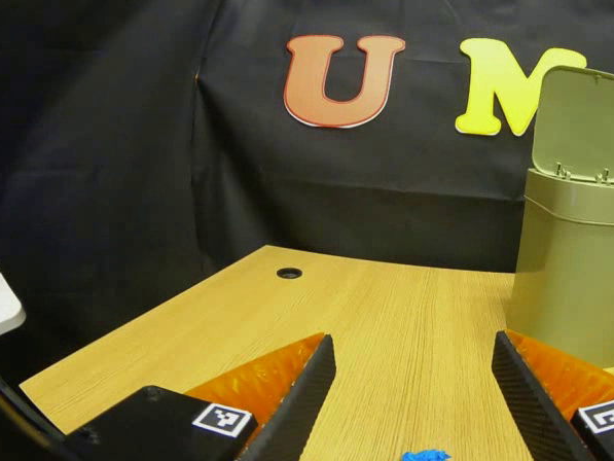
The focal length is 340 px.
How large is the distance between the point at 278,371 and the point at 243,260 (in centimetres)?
57.1

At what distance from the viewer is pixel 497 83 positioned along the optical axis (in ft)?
1.933

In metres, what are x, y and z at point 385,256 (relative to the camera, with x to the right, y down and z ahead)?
(0.181, 0.071, 0.752)

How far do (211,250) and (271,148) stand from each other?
346mm

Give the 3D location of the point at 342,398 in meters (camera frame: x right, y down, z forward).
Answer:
(0.022, 0.199, 0.304)

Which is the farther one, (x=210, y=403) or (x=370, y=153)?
(x=370, y=153)

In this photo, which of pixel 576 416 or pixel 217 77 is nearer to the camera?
pixel 576 416

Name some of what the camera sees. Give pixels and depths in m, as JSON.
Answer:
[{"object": "garbage bin", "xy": [597, 270], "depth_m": 0.223}, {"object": "desk", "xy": [401, 321], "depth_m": 0.444}]

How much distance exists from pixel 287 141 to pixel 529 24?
70.1 cm

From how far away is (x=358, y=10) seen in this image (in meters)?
0.664

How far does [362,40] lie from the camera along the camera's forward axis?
67.4 centimetres

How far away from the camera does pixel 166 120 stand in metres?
0.712

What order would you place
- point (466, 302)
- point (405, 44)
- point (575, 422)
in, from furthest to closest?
1. point (405, 44)
2. point (466, 302)
3. point (575, 422)

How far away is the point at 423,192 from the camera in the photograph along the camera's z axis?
2.264 feet

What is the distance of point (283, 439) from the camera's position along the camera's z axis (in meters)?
0.083

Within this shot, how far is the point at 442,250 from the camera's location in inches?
27.50

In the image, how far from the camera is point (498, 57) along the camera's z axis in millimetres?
572

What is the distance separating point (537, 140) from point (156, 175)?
0.774 m
